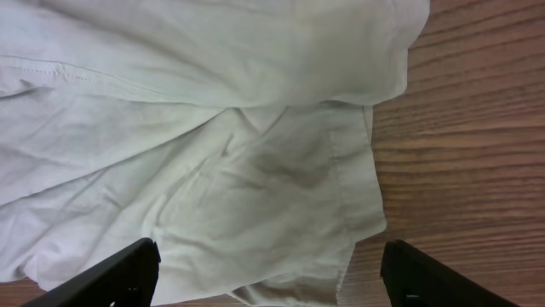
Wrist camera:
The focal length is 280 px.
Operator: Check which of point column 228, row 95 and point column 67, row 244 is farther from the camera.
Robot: Between point column 228, row 95 and point column 67, row 244, the object deeper in the scene is point column 67, row 244.
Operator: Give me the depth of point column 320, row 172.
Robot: Point column 320, row 172 lies at roughly 21.5 centimetres from the camera.
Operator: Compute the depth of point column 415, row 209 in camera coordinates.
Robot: Measured from the camera, point column 415, row 209 is 21.2 centimetres away.
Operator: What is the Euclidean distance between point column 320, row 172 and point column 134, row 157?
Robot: The direct distance between point column 320, row 172 and point column 134, row 157 works out to 15.5 centimetres.
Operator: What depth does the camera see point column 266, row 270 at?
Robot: The photo places point column 266, row 270 at a depth of 23.0 centimetres.
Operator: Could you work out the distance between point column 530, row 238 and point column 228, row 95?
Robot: distance from point column 530, row 238 to point column 228, row 95 is roughly 25.2 centimetres
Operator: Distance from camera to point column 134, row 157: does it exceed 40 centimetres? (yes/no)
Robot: no
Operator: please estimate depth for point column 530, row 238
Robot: Point column 530, row 238 has a depth from the camera of 20.6 centimetres.
